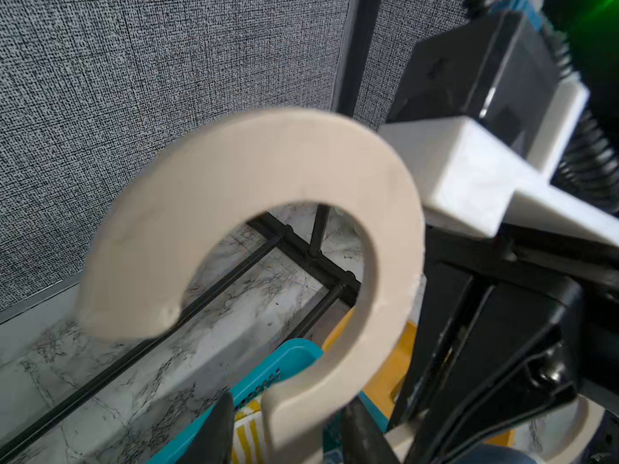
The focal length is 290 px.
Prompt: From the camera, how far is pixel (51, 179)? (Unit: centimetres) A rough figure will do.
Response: Roughly 40cm.

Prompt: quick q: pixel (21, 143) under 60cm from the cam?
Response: Yes.

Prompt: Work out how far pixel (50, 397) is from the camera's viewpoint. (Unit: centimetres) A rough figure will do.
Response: Roughly 35cm.

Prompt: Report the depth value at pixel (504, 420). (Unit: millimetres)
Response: Roughly 127mm.

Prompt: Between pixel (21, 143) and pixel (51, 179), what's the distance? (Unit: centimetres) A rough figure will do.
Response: Roughly 6cm.

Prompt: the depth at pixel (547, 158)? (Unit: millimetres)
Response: Roughly 84mm.

